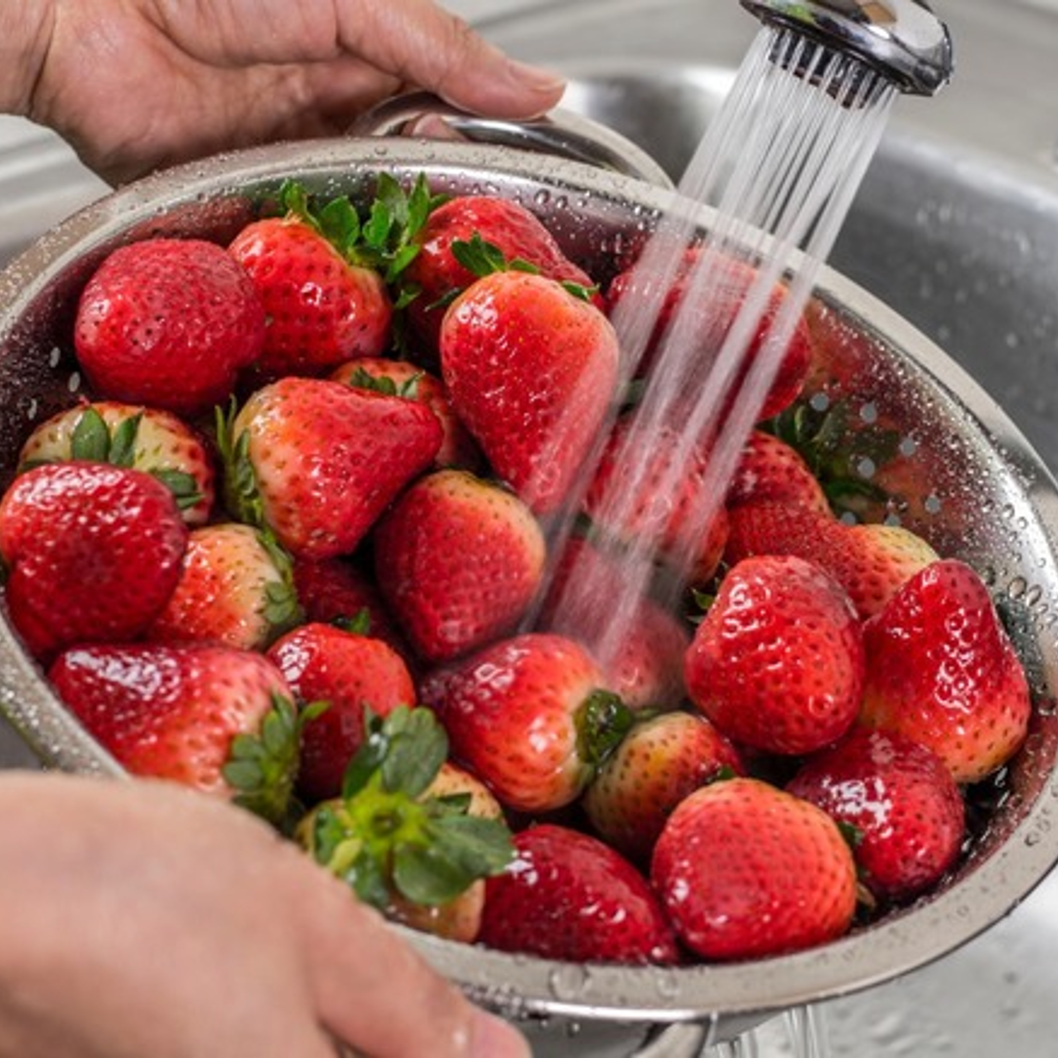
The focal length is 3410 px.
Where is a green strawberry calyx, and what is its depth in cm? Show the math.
Location: (404, 820)
Endpoints: (368, 713), (448, 902)
Size in pixels = √((448 - 368)² + (902 - 713)²) = 205 px
Real size ≈ 3.9 cm
Distance from the camera = focal length · real size / size in pixels = 3410 · 3.9 / 205 = 64.9 cm
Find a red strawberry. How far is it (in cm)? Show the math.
Location: (187, 716)
Endpoints: (54, 663), (293, 759)
Size in pixels = √((293 - 54)² + (759 - 663)²) = 258 px
Real size ≈ 5.1 cm
Distance from the camera = focal length · real size / size in pixels = 3410 · 5.1 / 258 = 67.4 cm
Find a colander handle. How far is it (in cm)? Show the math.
Location: (518, 134)
Endpoints: (356, 119), (667, 175)
Size in pixels = √((667 - 356)² + (175 - 119)²) = 316 px
Real size ≈ 8.4 cm
Distance from the camera = focal length · real size / size in pixels = 3410 · 8.4 / 316 = 90.6 cm
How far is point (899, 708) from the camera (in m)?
0.73
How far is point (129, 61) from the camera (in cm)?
89.2
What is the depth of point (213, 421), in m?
0.77
